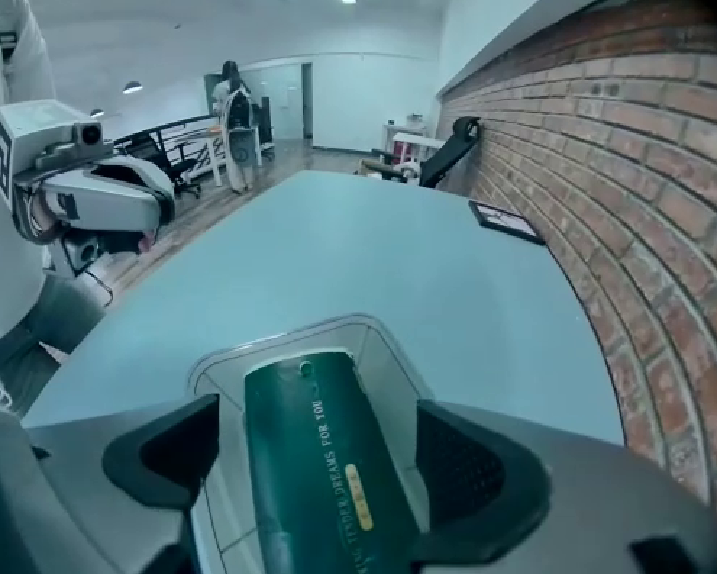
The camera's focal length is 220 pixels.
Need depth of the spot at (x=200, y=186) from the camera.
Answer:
In this image, the depth of the spot at (x=200, y=186) is roughly 2.5 m.
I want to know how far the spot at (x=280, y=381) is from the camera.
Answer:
The z-distance from the camera to the spot at (x=280, y=381) is 0.1 m.
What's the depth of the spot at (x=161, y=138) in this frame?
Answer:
The spot at (x=161, y=138) is at a depth of 1.8 m.
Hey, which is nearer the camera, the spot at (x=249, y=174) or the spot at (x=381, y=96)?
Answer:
Between the spot at (x=381, y=96) and the spot at (x=249, y=174), the nearer to the camera turns out to be the spot at (x=249, y=174).
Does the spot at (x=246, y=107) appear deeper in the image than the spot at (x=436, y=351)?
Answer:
Yes.
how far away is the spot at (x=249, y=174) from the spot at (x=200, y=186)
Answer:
In the real scene, the spot at (x=200, y=186) and the spot at (x=249, y=174) are separated by 0.8 m, point to point.
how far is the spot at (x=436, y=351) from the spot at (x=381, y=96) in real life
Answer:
The 3D distance between the spot at (x=381, y=96) and the spot at (x=436, y=351) comes to 4.9 m.
